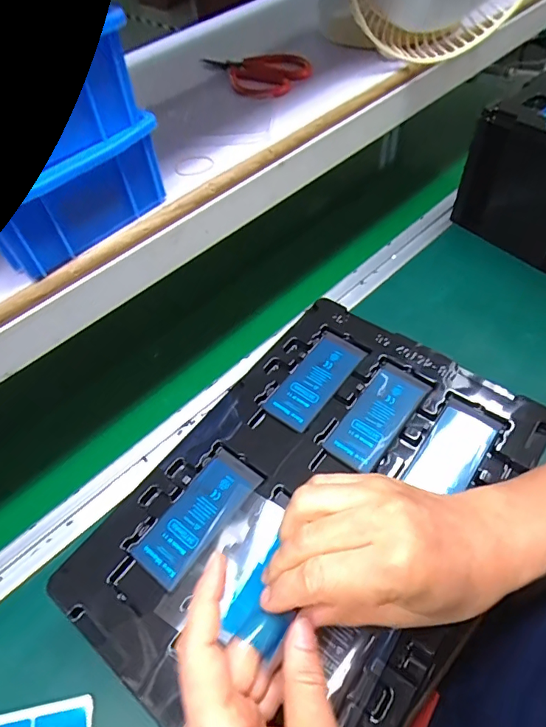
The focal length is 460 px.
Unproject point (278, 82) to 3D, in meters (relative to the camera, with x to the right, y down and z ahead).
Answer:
(0.006, -0.285, 0.462)

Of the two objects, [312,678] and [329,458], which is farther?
[329,458]

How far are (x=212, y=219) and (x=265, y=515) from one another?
460 millimetres

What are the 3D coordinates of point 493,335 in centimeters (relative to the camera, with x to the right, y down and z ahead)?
(26.4, -3.3, 54.4)

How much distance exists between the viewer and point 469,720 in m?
0.31

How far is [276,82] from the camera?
1.523ft

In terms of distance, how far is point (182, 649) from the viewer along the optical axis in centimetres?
20.2

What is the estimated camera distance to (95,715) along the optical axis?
1.153 feet

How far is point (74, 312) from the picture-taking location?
0.68 metres

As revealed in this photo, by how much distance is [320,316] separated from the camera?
43.5 cm

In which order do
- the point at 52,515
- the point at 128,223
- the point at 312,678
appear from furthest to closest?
the point at 52,515
the point at 128,223
the point at 312,678

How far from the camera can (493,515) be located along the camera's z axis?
25.2 cm

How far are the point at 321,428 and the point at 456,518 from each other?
144 millimetres

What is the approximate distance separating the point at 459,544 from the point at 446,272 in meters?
0.45

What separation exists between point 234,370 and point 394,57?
36.9 centimetres

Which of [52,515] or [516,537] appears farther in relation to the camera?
[52,515]

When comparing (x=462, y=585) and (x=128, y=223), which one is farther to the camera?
(x=128, y=223)

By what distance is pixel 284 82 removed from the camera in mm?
456

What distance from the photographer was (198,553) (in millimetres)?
321

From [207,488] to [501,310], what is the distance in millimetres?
423

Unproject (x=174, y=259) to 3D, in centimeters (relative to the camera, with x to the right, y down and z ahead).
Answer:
(-14.2, -15.1, 65.7)

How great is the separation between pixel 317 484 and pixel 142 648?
0.16 m

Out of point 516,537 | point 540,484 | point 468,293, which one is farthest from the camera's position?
point 468,293
